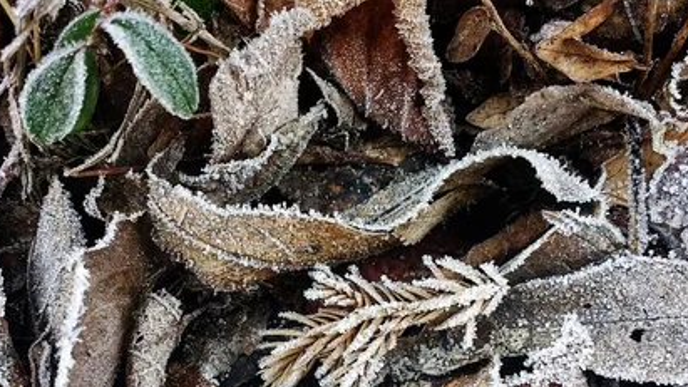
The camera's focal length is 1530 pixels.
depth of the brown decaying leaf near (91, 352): 10.3 in
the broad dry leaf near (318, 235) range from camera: 10.6 in
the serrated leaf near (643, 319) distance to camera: 10.9 in
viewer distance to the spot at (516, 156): 11.0 in
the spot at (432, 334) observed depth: 11.0 in
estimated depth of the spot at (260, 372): 11.0 in
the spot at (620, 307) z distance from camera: 10.9 in
